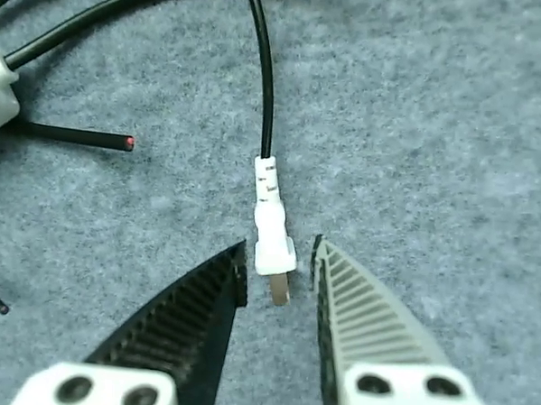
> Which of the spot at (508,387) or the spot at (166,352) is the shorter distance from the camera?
spot at (166,352)
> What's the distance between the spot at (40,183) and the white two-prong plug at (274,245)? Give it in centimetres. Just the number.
9.8
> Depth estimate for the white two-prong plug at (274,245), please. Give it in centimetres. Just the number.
14.4
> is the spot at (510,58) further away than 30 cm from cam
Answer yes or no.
no
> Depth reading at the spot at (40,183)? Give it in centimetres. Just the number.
16.2
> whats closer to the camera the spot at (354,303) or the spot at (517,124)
spot at (354,303)
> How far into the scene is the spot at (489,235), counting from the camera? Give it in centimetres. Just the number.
14.9
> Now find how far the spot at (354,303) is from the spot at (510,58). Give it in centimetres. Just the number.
9.8
